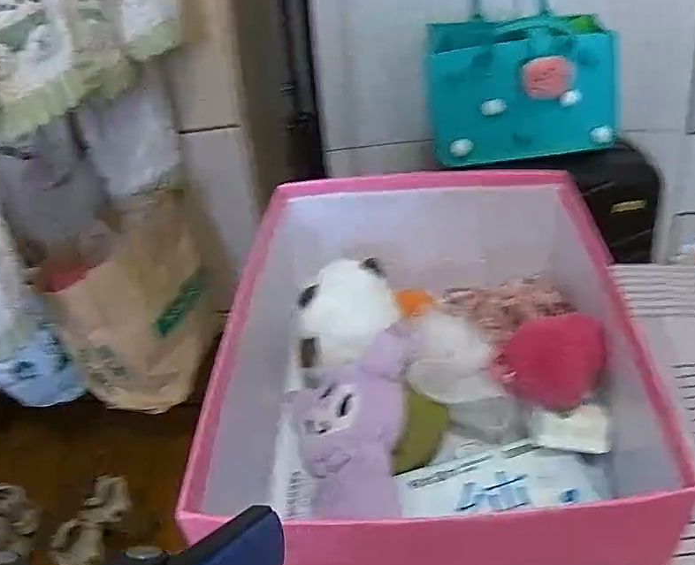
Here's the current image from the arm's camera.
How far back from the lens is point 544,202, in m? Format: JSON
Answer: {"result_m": 0.453}
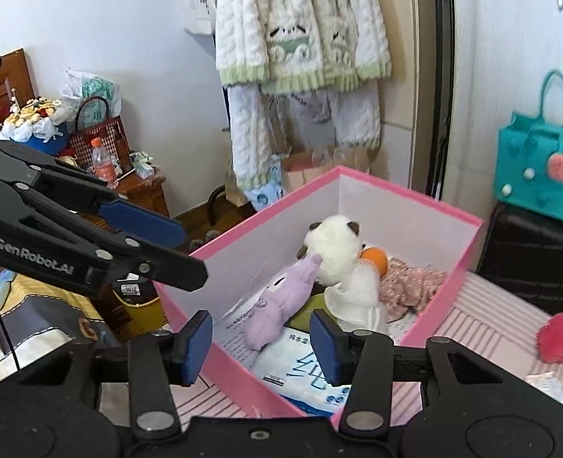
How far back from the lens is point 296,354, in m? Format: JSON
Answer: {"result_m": 0.339}
